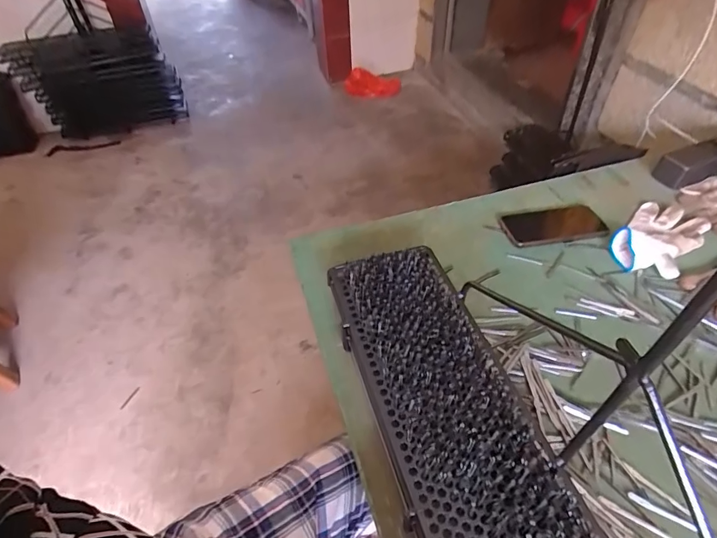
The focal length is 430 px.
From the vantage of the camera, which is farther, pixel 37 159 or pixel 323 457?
pixel 37 159

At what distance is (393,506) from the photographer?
425mm

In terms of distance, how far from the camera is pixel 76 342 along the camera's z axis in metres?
1.45

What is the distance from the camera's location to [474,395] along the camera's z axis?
1.398ft

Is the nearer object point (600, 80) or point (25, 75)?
point (600, 80)

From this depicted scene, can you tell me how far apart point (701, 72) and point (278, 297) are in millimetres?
1348

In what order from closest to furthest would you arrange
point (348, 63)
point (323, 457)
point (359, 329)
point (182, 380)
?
point (359, 329)
point (323, 457)
point (182, 380)
point (348, 63)

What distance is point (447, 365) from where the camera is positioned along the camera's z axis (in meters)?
0.45

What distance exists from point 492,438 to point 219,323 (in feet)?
3.88

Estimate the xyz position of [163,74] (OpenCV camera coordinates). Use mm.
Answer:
(-1047, -1047, 2294)

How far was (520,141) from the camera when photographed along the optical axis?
1.60 m

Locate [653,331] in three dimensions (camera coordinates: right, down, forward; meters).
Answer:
(0.388, 0.082, 0.562)

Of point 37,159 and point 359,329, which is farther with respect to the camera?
point 37,159

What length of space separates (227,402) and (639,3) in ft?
5.23

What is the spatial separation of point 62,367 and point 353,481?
1233 mm

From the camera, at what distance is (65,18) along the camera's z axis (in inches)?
85.29

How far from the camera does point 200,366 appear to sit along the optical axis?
1.27 m

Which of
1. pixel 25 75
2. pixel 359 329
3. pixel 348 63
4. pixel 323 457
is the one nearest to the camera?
pixel 359 329

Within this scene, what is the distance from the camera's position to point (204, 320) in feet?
4.73

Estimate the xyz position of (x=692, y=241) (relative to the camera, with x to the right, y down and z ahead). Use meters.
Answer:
(0.516, -0.043, 0.660)

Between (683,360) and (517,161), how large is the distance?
3.924 feet

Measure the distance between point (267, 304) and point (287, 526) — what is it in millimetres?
966

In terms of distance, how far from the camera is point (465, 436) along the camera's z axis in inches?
15.71
